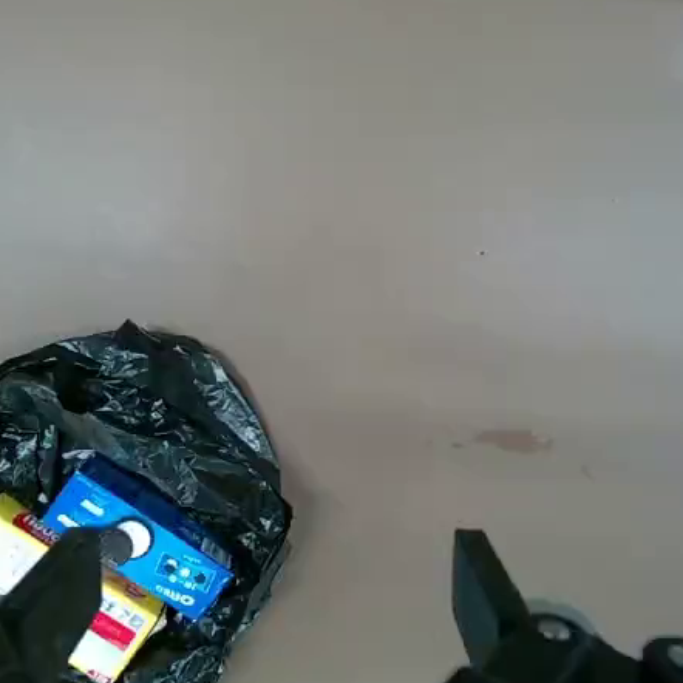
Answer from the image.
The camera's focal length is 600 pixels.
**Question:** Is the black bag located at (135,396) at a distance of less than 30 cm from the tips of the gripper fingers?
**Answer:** nope

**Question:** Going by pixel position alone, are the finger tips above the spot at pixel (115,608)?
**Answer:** yep

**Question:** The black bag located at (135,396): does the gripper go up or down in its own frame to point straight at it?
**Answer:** down

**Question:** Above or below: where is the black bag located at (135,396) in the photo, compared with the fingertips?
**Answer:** above

